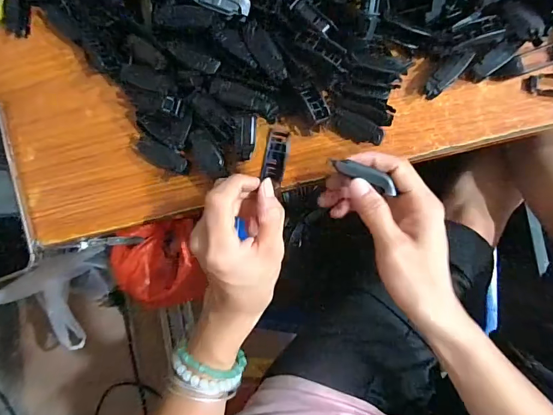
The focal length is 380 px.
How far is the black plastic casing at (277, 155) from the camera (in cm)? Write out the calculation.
Opposite edges: (286, 131), (274, 188)
True size ≈ 4.3 cm
Size in pixels = √((286 − 274)² + (188 − 131)²) = 58 px
Distance from the camera = focal length × true size ÷ size in pixels = 380 × 4.3 ÷ 58 = 28.2 cm
